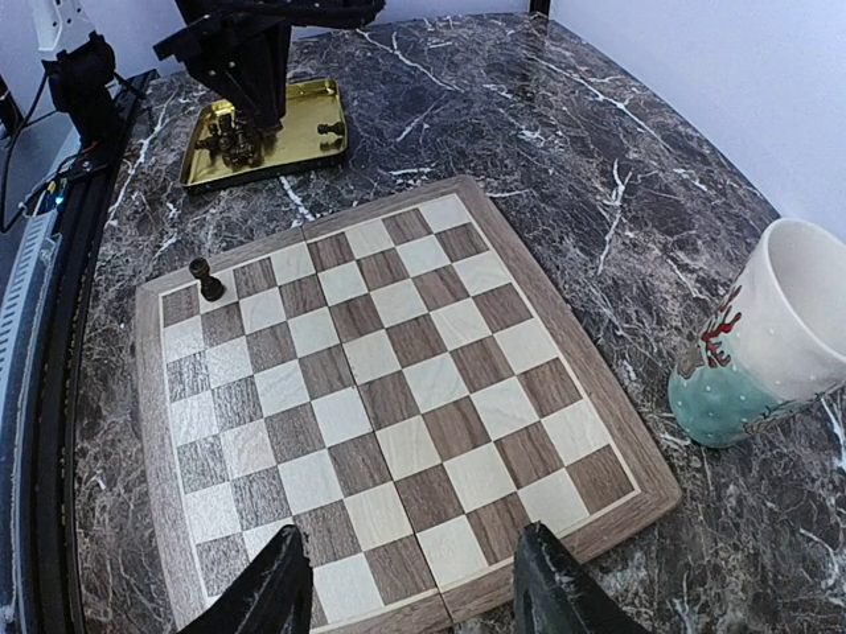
**Question:** If I want the fingers aimed exactly at the white mug located at (x=767, y=330), how do I shift them without going forward? Tell me briefly.
**Answer:** Roughly 16.7 cm to the right and 0.9 cm up.

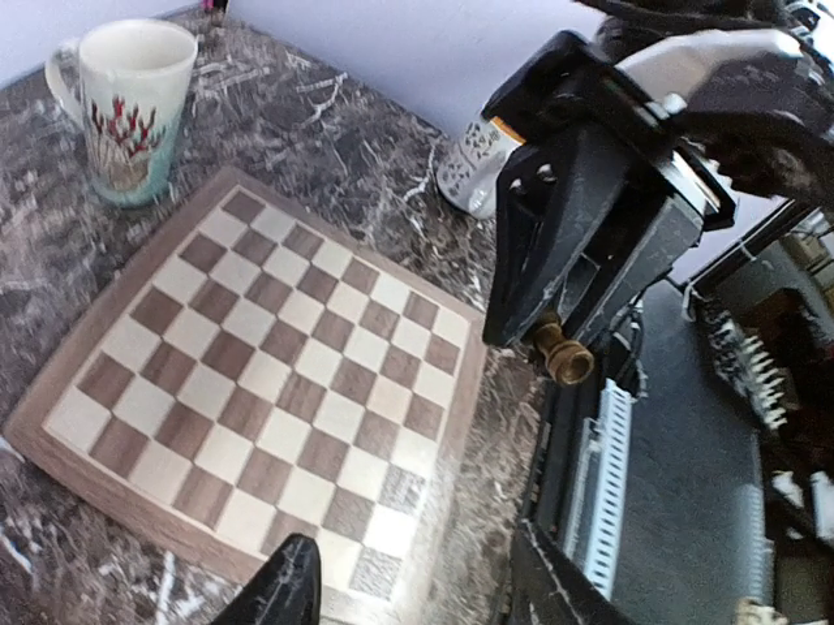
**Question:** If I want the fingers aimed exactly at the held rook, how do I shift them without going forward? Tell me briefly.
**Answer:** Roughly 4.7 cm to the right and 2.2 cm up.

